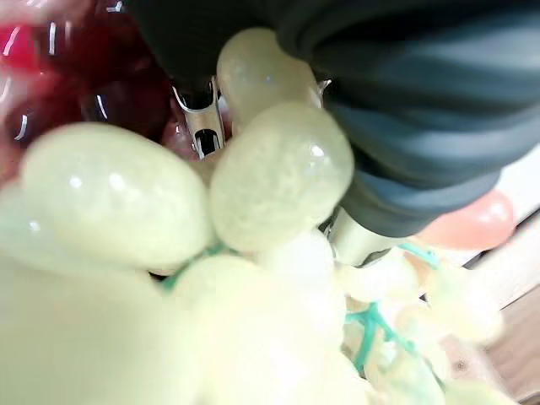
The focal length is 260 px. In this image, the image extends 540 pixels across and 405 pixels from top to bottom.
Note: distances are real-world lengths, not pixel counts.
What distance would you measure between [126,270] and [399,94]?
2.86 inches

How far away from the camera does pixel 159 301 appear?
66 mm

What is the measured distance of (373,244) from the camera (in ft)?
0.26

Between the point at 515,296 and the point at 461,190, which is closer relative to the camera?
the point at 461,190

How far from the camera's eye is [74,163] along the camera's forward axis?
0.194ft

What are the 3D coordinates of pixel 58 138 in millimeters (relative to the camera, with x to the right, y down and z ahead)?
(-51, -19, 62)

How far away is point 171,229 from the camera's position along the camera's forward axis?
68 mm

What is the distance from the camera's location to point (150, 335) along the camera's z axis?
59 millimetres

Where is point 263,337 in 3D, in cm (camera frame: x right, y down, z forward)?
(-0.3, 2.8, 6.3)

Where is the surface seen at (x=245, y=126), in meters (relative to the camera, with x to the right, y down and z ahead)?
(-0.008, -0.024, 0.068)

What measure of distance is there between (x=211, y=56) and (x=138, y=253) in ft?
0.19

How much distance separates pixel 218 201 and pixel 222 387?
1.69 inches

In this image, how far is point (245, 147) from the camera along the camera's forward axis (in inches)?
2.48

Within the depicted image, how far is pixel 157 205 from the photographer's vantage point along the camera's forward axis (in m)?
0.07

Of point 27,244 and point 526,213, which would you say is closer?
point 27,244

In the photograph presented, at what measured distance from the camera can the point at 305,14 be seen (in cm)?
4.7

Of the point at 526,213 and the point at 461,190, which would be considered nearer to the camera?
the point at 461,190

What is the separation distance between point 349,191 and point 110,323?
6.4 centimetres

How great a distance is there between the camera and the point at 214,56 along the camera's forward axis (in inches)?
2.92
